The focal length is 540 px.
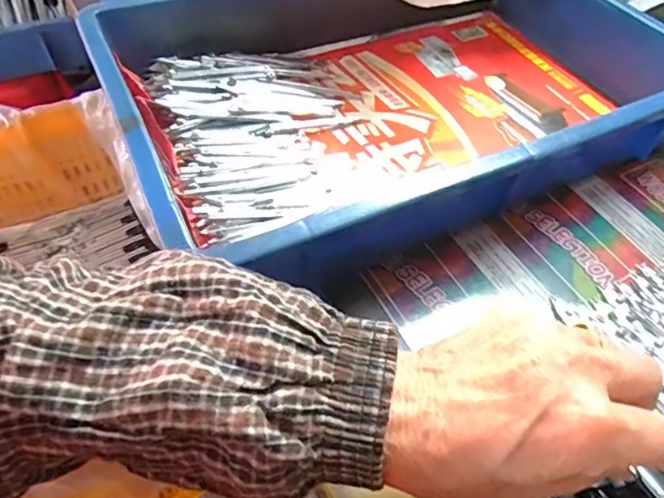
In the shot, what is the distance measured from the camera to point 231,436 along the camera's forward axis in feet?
0.62

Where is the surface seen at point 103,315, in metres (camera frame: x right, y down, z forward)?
(-0.088, 0.026, 0.217)

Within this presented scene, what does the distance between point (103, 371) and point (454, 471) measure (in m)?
0.14

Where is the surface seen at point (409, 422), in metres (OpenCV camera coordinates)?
(0.028, 0.063, 0.194)

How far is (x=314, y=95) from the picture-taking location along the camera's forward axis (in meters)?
0.46

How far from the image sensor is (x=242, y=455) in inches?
7.73

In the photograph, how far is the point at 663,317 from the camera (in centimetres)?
31.0

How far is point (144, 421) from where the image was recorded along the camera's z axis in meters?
0.20

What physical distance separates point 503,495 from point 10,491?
8.24 inches

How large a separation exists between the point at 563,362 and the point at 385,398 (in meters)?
0.06

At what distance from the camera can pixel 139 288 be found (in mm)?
230

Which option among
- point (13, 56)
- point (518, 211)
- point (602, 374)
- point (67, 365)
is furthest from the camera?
point (13, 56)

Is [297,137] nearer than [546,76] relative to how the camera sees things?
Yes

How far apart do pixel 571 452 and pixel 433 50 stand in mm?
435

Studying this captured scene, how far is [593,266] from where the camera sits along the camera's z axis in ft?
1.18

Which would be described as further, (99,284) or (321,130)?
(321,130)

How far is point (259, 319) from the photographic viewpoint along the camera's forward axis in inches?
8.11

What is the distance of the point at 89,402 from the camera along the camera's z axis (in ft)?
0.68

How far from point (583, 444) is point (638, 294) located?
20.1 cm

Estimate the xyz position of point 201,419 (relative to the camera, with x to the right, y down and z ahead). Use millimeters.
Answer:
(-44, 58, 189)

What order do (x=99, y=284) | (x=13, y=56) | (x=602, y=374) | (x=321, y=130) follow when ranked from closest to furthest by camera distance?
(x=602, y=374)
(x=99, y=284)
(x=321, y=130)
(x=13, y=56)

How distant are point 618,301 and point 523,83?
241mm

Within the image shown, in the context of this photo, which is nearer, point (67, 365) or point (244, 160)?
point (67, 365)
